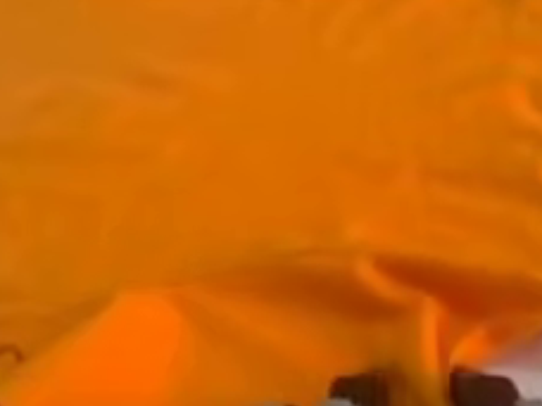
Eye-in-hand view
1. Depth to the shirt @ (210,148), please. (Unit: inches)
The depth is 14.7 inches.
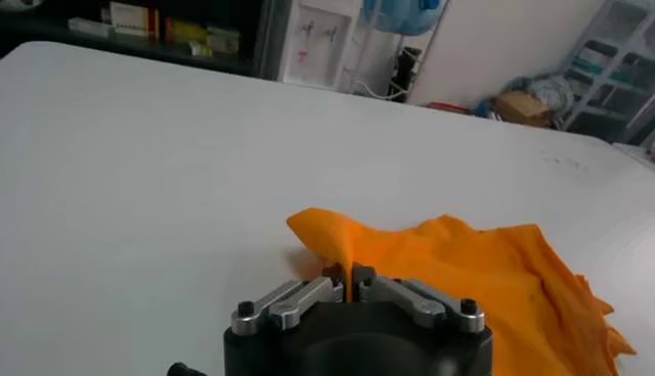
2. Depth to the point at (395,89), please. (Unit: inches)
The depth is 75.6 inches.
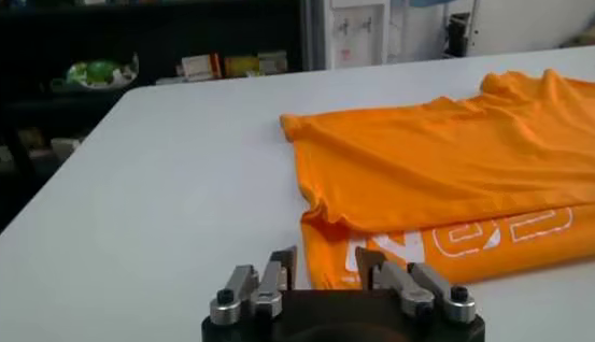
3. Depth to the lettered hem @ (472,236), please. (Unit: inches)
The depth is 11.2 inches.
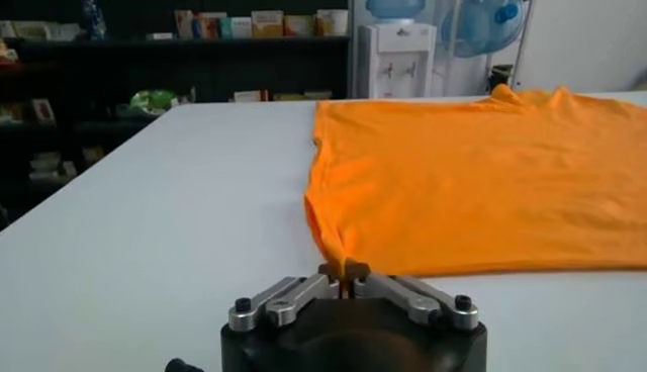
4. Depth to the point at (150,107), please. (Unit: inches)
The depth is 63.5 inches.
